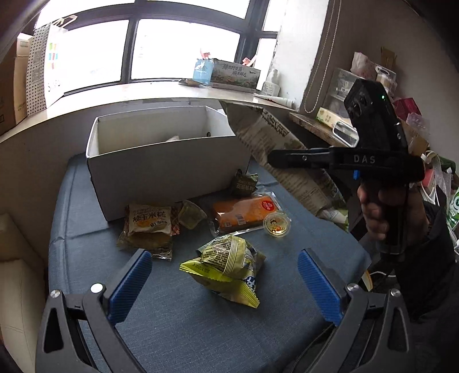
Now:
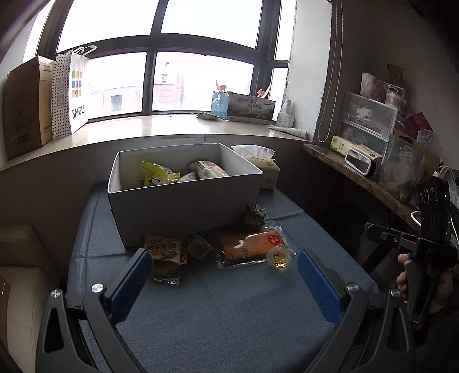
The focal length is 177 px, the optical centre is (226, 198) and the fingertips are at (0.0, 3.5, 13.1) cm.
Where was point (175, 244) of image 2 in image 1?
[165, 213]
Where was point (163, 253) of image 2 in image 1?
[152, 223]
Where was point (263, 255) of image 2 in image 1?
[259, 222]
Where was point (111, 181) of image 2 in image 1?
[90, 146]
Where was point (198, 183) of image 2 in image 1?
[186, 143]
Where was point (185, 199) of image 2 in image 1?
[173, 161]
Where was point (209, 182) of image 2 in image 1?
[198, 142]
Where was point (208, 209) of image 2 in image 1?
[198, 173]
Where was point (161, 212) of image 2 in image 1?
[147, 177]
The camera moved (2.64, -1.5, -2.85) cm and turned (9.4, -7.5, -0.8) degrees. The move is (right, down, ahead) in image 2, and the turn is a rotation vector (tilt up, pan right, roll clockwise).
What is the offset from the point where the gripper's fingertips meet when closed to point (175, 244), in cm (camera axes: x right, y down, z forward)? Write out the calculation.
In image 1: (165, 213)
Lens distortion: small
Corrected for the turn = (165, 213) rotated by (-9.4, 7.5, 0.8) degrees = (188, 241)
Disparity in x = 188 - 175 = 13 px
Pixels from centre = 188 - 226 = -38 px
Depth = (focal length * move right - pixels from centre * move ahead) / disparity = (177 * 2.64 - (-38) * (-2.85)) / 13 = (467.28 - 108.3) / 13 = 358.98 / 13 = 27.6 cm
Right of the camera ~ -8.3 cm
Down from the camera ~ 7.5 cm
From the fingertips = (right, down, depth) - fingertips = (-8.3, 7.5, 27.6) - (0.0, 3.5, 13.1) = (-8.3, 4.0, 14.5) cm
Would the fingertips close on that exact spot? no
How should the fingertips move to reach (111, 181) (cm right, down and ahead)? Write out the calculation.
In image 1: (90, 146)
Lens distortion: too large to triangulate
Estimated depth ~ 26.2 cm
Right of the camera ~ -20.1 cm
Down from the camera ~ -3.0 cm
From the fingertips = (right, down, depth) - fingertips = (-20.1, -3.0, 26.2) - (0.0, 3.5, 13.1) = (-20.1, -6.5, 13.1) cm
Would the fingertips close on that exact spot? no
